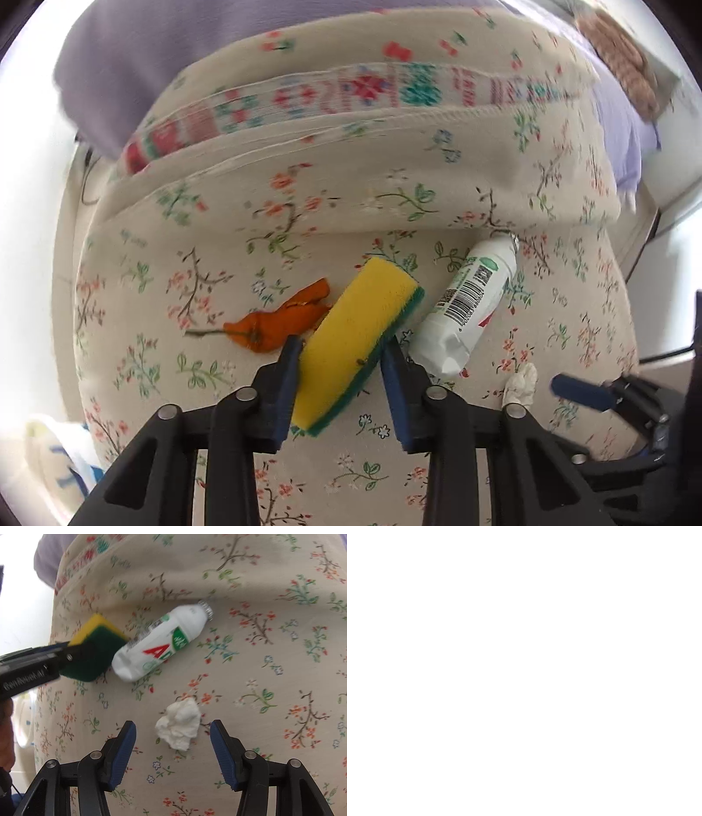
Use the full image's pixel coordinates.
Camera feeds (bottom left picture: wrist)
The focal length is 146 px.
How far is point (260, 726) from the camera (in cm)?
11.3
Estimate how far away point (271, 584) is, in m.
0.111
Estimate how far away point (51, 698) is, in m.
0.258
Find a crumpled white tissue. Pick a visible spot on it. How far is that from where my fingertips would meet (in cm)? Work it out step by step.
Where the fingertips would meet: at (175, 716), depth ~ 12.9 cm
Crumpled white tissue: at (178, 723), depth ~ 13.5 cm
Forward = object depth - fingertip depth = 13.5 - 12.9 = 0.6 cm
Right of the fingertips ~ 0.4 cm
Down from the fingertips ~ 0.8 cm
Total distance = sqrt(forward**2 + right**2 + down**2) = sqrt(0.6**2 + 0.4**2 + 0.8**2) = 1.1 cm
